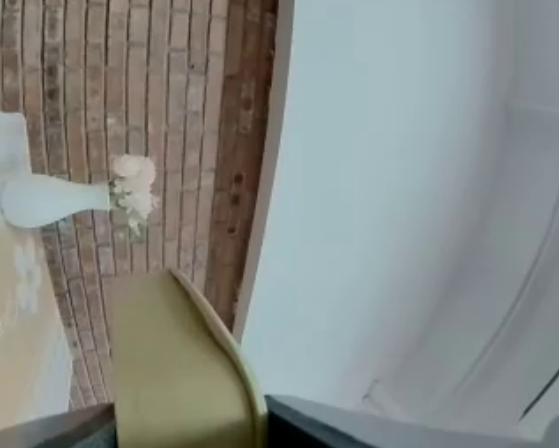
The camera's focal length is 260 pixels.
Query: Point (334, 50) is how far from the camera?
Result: Around 0.822m.
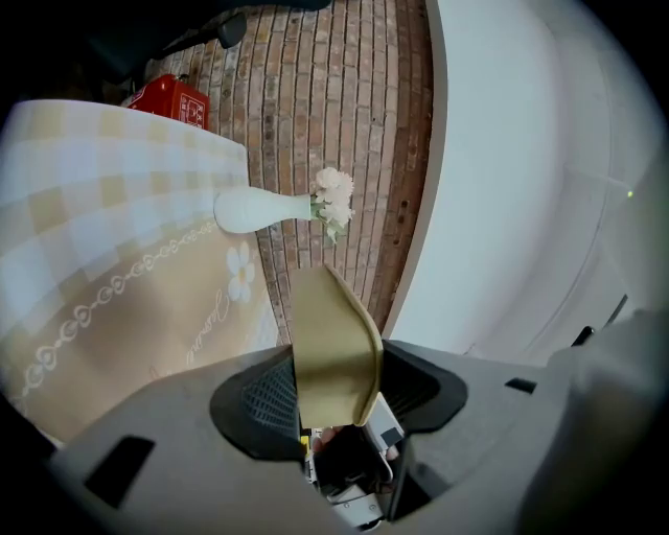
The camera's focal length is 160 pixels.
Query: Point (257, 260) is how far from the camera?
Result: Around 0.540m.
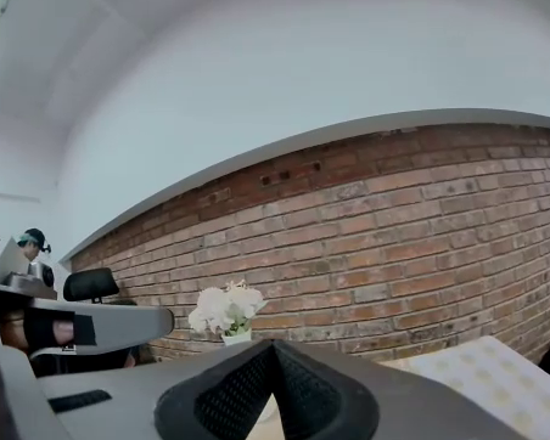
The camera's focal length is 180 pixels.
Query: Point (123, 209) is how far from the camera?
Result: Around 0.786m.
